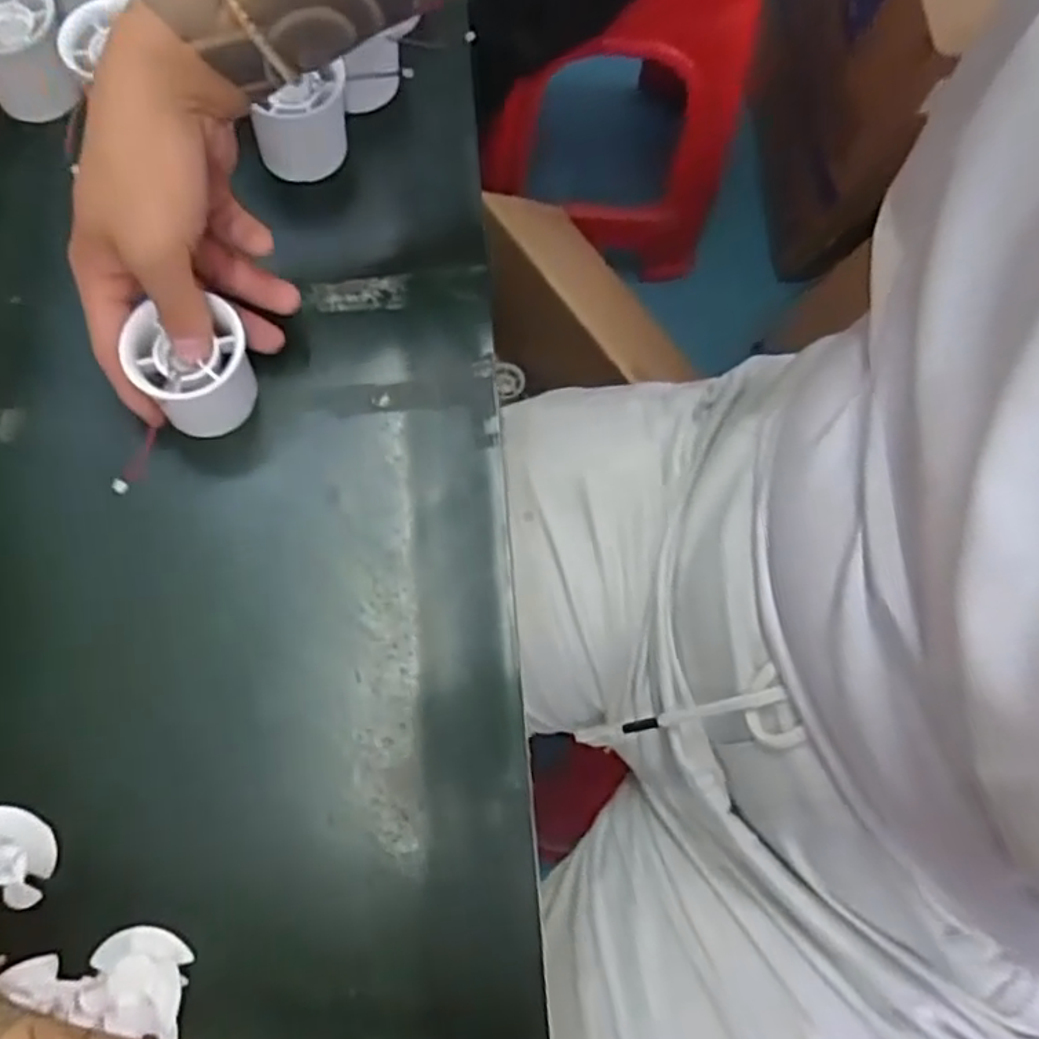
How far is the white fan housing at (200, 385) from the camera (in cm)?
39.8
